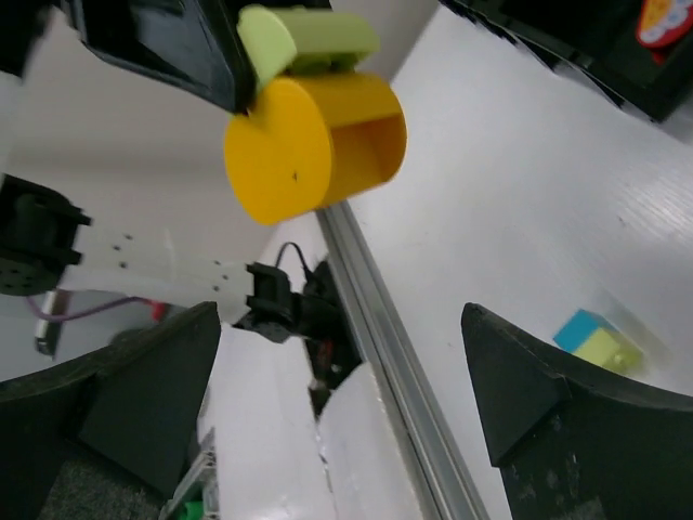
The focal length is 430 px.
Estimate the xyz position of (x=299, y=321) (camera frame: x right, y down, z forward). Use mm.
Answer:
(-76, 86, 571)

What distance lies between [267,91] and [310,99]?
19 millimetres

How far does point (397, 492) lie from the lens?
0.44 meters

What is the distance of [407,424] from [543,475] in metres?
0.41

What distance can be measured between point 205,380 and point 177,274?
1.176ft

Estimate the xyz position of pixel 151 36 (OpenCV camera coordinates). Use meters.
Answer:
(-0.072, -0.078, 0.149)

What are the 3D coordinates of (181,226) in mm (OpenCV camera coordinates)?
(-329, -56, 799)

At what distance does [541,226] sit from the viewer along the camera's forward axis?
38.5cm

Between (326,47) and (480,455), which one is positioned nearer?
(326,47)

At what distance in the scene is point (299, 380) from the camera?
2.176 feet

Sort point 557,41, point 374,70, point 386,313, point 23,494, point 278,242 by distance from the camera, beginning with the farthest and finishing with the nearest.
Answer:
1. point 278,242
2. point 374,70
3. point 386,313
4. point 557,41
5. point 23,494

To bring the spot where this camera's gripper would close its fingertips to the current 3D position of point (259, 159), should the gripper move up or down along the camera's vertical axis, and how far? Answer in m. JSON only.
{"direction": "up", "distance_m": 0.051}

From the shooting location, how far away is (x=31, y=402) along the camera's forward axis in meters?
0.07

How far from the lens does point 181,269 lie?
0.47 meters

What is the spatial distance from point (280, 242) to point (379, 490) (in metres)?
0.51

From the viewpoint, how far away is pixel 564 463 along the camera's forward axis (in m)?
0.07

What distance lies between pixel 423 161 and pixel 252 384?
20.61 inches

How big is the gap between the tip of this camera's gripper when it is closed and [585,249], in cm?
27.9

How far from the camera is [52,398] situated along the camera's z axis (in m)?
0.07

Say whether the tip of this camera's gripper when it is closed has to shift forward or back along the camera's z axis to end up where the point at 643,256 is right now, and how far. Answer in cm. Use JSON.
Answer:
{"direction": "forward", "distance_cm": 16.1}

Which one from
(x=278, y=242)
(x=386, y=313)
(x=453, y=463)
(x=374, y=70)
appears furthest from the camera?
(x=278, y=242)

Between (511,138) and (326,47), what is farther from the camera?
(511,138)

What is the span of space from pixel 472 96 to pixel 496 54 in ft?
0.17

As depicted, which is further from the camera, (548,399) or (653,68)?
(653,68)

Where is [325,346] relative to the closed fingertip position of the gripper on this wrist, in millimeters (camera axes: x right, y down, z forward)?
(-38, 109, 460)

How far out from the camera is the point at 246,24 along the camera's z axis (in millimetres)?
120

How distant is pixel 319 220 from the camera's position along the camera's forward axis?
0.73 m
